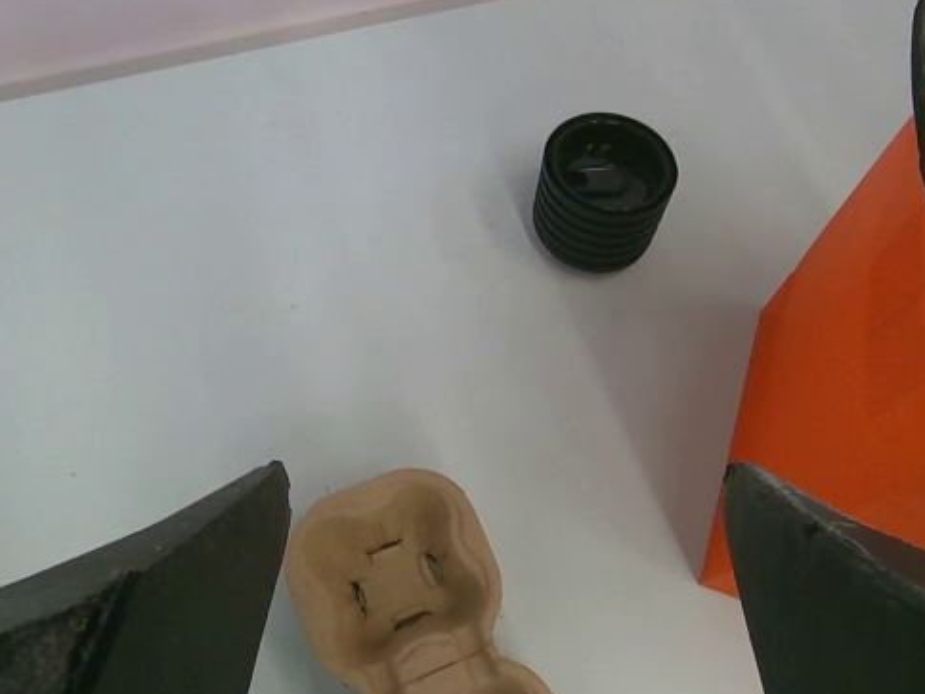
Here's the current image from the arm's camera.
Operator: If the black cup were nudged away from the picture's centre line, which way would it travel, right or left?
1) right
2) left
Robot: 1) right
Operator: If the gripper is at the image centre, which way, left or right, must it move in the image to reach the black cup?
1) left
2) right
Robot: 2) right
